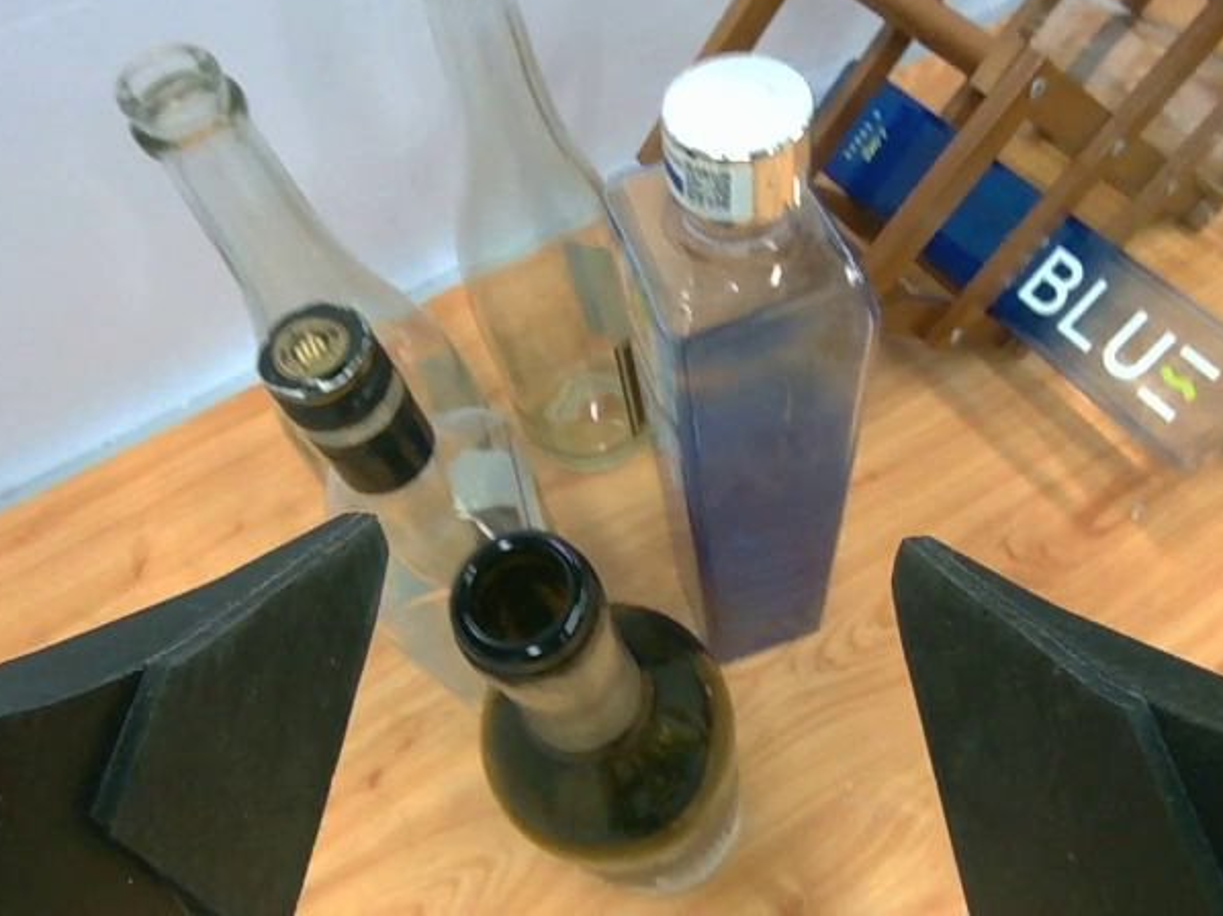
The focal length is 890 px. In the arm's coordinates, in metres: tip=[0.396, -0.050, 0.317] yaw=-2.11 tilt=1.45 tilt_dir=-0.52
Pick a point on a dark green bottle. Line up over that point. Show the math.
Dark green bottle: pixel (608, 747)
Going straight down, the gripper lands at: (697, 720)
Gap right in the image ≈ -0.021 m
Gap up in the image ≈ -0.012 m
Image right, in the arm's axes = (cos(yaw), sin(yaw)) = (cos(-2.11), sin(-2.11)) = (-0.513, -0.858)
Image up, in the arm's axes = (-sin(yaw), cos(yaw)) = (0.858, -0.513)
Move = gap right × image right + gap up × image up = -0.021 × (-0.513, -0.858) + (-0.012) × (0.858, -0.513) = (0.000, 0.024) m
New position = tip + move = (0.396, -0.050) + (0.000, 0.024) = (0.396, -0.026) m
Distance to move = √(0.000² + 0.024²) = 0.024 m
Lined up before moving (within 0.02 m)? 0.024 ≥ 0.02, so no
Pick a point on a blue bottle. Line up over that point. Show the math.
Blue bottle: pixel (753, 313)
Going straight down, the gripper lands at: (697, 720)
Gap right in the image ≈ 0.023 m
Gap up in the image ≈ 0.075 m
Image right, in the arm's axes = (cos(yaw), sin(yaw)) = (cos(-2.11), sin(-2.11)) = (-0.513, -0.858)
Image up, in the arm's axes = (-sin(yaw), cos(yaw)) = (0.858, -0.513)
Move = gap right × image right + gap up × image up = 0.023 × (-0.513, -0.858) + 0.075 × (0.858, -0.513) = (0.053, -0.058) m
New position = tip + move = (0.396, -0.050) + (0.053, -0.058) = (0.449, -0.108) m
Distance to move = √(0.053² + (-0.058)²) = 0.079 m
Lined up before moving (within 0.02 m)? 0.079 ≥ 0.02, so no
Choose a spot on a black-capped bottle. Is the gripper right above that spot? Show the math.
Black-capped bottle: pixel (428, 467)
Going straight down, the gripper lands at: (697, 720)
Gap right in the image ≈ -0.073 m
Gap up in the image ≈ 0.064 m
Image right, in the arm's axes = (cos(yaw), sin(yaw)) = (cos(-2.11), sin(-2.11)) = (-0.513, -0.858)
Image up, in the arm's axes = (-sin(yaw), cos(yaw)) = (0.858, -0.513)
Move = gap right × image right + gap up × image up = -0.073 × (-0.513, -0.858) + 0.064 × (0.858, -0.513) = (0.092, 0.030) m
New position = tip + move = (0.396, -0.050) + (0.092, 0.030) = (0.488, -0.020) m
Distance to move = √(0.092² + 0.030²) = 0.097 m
Lined up (within 0.02 m)? 0.097 ≥ 0.02, so no
